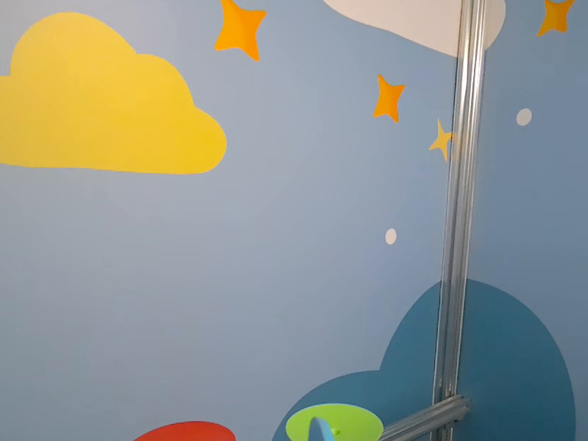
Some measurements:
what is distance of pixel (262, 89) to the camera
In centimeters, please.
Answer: Approx. 62.9 cm.
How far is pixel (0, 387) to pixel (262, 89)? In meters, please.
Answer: Approx. 0.413 m.
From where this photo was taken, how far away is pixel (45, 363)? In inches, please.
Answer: Approx. 19.6 in.
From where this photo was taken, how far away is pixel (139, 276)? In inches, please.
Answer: Approx. 21.7 in.
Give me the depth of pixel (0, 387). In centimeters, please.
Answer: Approx. 47.7 cm.
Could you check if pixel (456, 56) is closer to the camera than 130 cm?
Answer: Yes.
